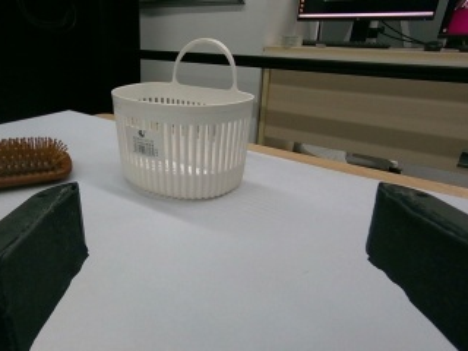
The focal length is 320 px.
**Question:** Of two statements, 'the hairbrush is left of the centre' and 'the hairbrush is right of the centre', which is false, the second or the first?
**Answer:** the second

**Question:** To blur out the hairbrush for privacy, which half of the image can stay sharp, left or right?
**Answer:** right

